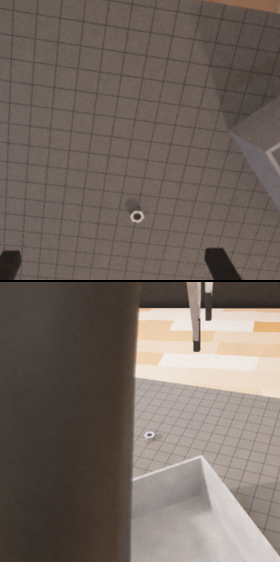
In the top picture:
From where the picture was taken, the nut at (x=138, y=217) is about 284 mm away.
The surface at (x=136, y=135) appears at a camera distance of 260 mm.
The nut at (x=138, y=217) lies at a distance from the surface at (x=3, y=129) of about 161 mm.
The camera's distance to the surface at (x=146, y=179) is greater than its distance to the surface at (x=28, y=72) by 48 mm.
